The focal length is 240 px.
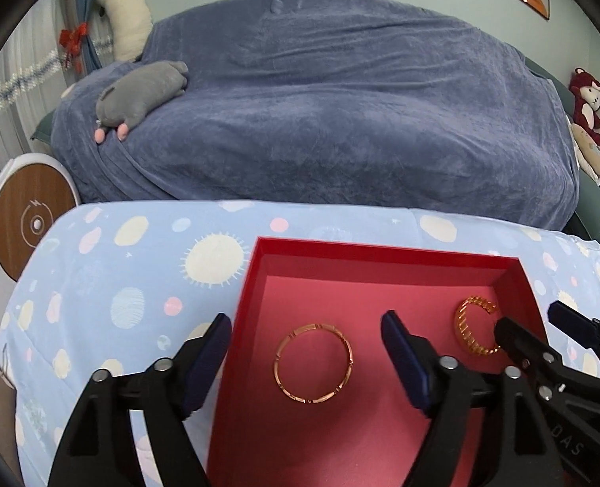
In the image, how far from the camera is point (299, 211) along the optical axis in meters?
0.27

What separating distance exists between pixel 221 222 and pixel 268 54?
0.92 meters

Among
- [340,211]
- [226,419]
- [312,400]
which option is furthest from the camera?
[340,211]

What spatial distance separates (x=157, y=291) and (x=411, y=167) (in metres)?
0.66

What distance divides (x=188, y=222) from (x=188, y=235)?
2.3 centimetres

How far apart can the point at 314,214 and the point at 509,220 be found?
864mm

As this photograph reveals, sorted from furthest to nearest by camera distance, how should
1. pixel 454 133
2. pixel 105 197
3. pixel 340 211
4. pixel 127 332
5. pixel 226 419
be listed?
pixel 105 197 > pixel 454 133 > pixel 340 211 > pixel 127 332 > pixel 226 419

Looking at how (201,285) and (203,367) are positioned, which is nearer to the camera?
(203,367)

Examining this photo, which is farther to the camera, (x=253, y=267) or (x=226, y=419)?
(x=253, y=267)

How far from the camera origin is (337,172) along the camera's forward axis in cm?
64.5

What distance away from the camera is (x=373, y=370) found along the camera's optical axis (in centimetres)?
15.7

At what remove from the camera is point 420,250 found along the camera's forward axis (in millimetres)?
171

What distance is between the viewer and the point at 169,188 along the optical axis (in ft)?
2.24

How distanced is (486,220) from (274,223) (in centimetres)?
29.6

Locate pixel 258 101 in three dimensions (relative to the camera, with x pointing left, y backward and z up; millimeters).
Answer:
(136, -685, 461)

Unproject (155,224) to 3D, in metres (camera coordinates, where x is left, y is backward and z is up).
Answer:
(0.179, -0.264, 0.024)

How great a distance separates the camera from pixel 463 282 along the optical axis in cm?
19.3

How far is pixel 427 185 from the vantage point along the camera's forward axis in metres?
0.64

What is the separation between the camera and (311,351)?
0.17m

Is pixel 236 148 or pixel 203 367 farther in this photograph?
pixel 236 148

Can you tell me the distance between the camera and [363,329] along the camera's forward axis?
179 mm

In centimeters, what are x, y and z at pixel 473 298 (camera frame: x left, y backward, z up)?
(-16.6, -18.6, -5.2)

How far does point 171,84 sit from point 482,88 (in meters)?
1.31
